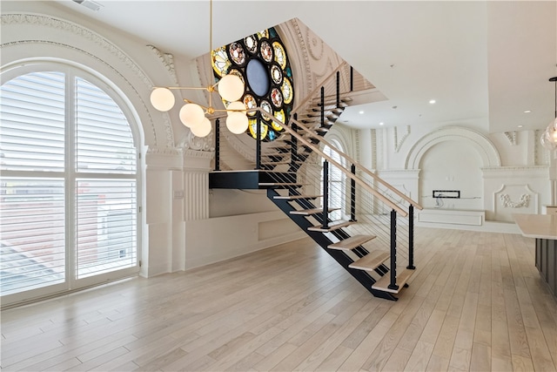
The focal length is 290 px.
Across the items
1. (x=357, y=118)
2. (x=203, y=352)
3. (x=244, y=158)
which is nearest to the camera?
(x=203, y=352)

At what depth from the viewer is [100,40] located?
347 cm

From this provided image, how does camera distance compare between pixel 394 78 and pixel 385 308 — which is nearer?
pixel 385 308

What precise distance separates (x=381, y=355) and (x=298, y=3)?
11.4 feet

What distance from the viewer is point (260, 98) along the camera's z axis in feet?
20.1

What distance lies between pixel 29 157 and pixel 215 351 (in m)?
2.74

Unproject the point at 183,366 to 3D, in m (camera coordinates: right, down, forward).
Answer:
(-0.67, 1.27, 2.03)

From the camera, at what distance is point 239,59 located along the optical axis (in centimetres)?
566

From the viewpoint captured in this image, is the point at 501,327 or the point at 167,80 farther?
the point at 167,80

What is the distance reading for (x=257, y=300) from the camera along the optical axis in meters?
3.16

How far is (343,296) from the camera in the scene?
10.8 ft

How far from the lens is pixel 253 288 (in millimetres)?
3539

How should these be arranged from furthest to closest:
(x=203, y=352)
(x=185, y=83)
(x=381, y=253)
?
1. (x=185, y=83)
2. (x=381, y=253)
3. (x=203, y=352)

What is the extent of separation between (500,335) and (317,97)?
6.02 m

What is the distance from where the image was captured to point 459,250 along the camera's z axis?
569cm

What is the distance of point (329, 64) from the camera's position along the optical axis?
758 cm

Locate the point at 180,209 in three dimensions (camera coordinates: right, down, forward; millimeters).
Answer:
(-1461, 351, 4289)

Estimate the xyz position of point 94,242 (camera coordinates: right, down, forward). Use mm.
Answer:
(-2238, 688, 3494)

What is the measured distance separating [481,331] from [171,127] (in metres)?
4.30

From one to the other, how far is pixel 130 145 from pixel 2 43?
5.01 feet

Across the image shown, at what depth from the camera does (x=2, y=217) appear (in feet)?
9.11

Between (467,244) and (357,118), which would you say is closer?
(467,244)

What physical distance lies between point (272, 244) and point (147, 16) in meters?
4.43
